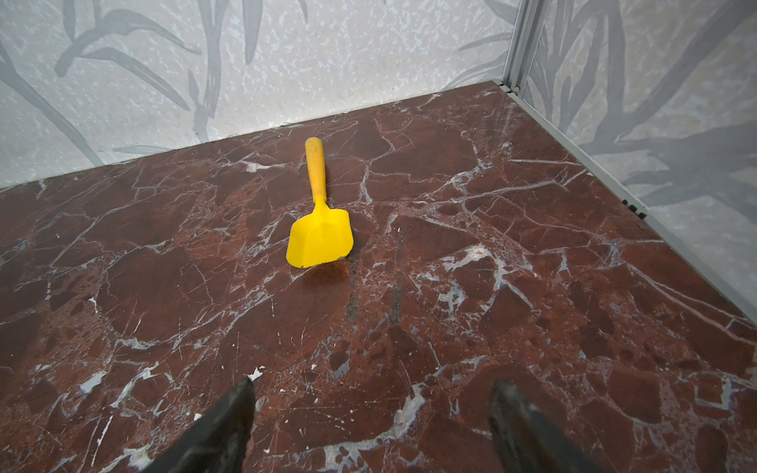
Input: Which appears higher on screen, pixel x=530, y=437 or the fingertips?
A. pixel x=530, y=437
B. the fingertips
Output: B. the fingertips
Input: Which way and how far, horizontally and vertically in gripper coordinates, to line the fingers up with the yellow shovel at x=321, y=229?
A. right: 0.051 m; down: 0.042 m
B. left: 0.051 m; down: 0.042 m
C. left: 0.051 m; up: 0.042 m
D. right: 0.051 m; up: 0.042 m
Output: B. left: 0.051 m; down: 0.042 m
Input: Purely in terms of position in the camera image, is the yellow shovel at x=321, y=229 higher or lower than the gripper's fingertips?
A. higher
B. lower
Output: A. higher
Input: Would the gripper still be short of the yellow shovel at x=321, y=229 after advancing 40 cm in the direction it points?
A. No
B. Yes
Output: A. No
